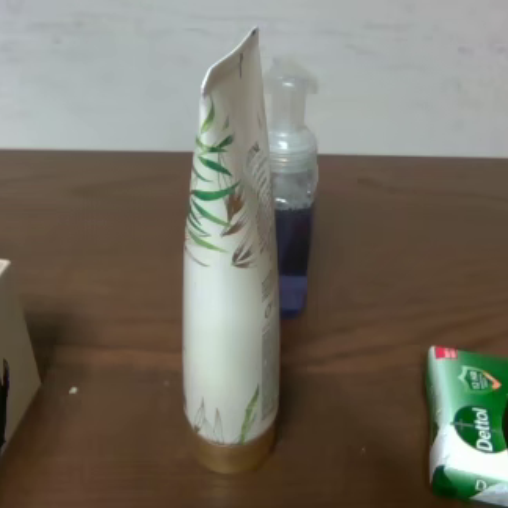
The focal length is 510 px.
- fingertip advance needed to reach the green Dettol soap at (471,377): 0.157 metres.
- TCP lateral offset to the white leaf-printed tube at (231,262): Left by 0.009 metres.
- left or right from the gripper to the green Dettol soap at (471,377): Right.
